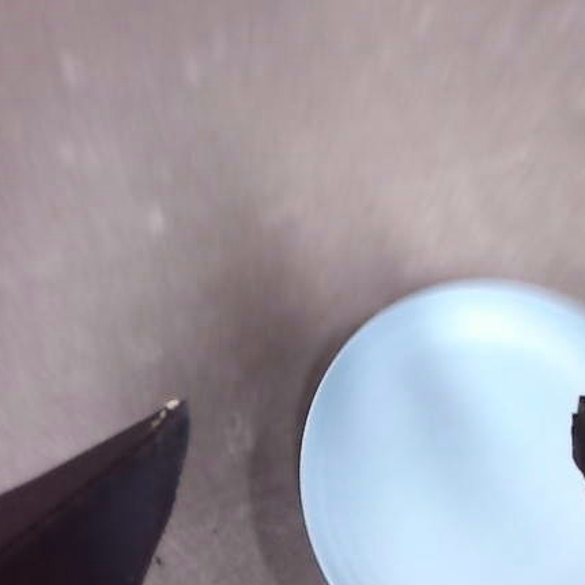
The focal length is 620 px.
How much space is there between your fingertips and the plate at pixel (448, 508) (millimeters)?
Answer:
218 millimeters
